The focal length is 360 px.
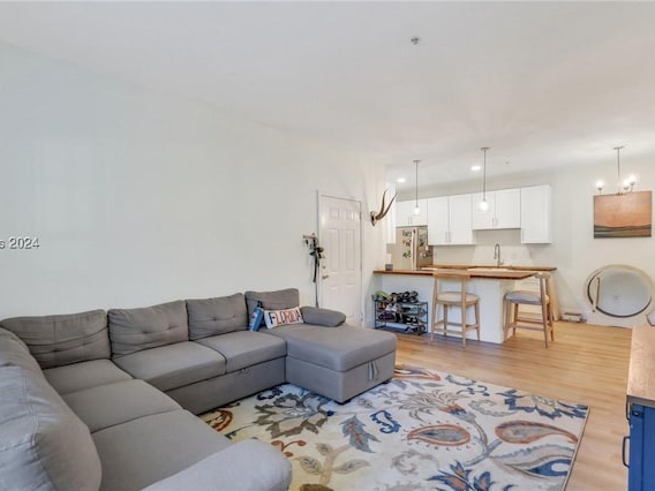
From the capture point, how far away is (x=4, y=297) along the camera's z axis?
2.34 metres

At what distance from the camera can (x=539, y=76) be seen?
2861 millimetres

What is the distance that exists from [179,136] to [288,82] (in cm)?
113

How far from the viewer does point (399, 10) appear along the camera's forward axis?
6.77 feet

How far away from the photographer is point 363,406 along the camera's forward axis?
2813 millimetres

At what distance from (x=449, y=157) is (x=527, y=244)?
256 cm

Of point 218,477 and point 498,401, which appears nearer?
point 218,477

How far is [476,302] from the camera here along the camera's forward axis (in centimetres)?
472

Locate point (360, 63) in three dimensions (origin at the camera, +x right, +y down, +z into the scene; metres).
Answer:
(0.24, -1.34, 2.65)

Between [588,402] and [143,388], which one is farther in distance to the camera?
[588,402]

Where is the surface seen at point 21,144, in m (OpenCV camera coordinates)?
(-2.10, -0.69, 2.40)

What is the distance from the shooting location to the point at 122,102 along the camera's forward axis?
288 cm

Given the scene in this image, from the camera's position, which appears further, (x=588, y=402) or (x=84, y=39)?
(x=588, y=402)

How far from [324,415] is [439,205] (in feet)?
17.9

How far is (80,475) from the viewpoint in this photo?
37.3 inches

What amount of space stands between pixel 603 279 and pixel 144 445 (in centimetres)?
685

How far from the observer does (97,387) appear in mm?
2018

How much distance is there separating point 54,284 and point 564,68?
4.10m

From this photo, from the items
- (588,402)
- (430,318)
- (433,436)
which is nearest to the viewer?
(433,436)

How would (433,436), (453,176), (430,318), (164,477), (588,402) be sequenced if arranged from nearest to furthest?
(164,477) → (433,436) → (588,402) → (430,318) → (453,176)

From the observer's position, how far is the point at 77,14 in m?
2.06

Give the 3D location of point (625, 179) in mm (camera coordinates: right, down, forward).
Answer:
(4605, -1025, 5655)

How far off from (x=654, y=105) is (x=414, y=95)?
2343 millimetres
